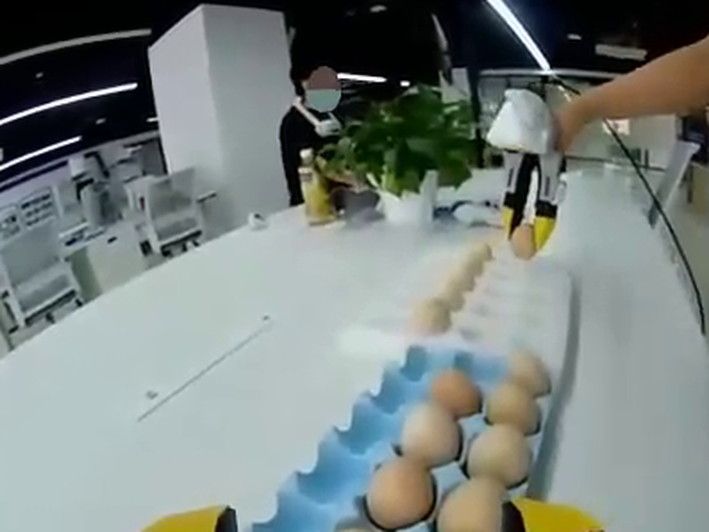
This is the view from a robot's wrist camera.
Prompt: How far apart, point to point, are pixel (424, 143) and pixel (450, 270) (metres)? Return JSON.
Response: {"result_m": 0.355}

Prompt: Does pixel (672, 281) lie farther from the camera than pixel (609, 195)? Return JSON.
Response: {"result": false}

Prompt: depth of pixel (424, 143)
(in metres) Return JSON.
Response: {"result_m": 0.748}

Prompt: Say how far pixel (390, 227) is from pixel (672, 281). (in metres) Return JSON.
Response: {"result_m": 0.626}

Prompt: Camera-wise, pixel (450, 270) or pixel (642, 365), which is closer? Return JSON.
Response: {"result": "pixel (642, 365)"}

